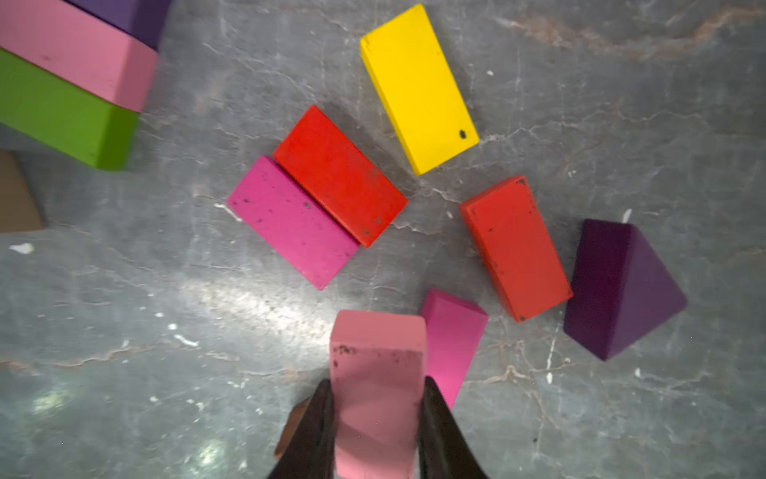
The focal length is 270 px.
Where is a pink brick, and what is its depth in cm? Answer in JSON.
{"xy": [456, 320], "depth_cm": 13.2}
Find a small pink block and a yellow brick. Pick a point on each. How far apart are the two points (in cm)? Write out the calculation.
Small pink block: at (269, 202), depth: about 12.5 cm
Yellow brick: at (402, 55), depth: about 11.6 cm
Gap in the image plane: about 8.4 cm
Depth gap = 12.5 - 11.6 = 0.9 cm
Total distance = sqrt(gap in the image plane^2 + depth gap^2) = sqrt(8.4^2 + 0.9^2) = 8.4 cm
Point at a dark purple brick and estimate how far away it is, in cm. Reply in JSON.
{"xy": [628, 296], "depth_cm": 11.5}
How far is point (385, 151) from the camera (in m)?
0.135
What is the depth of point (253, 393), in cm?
15.5
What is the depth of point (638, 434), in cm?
15.5
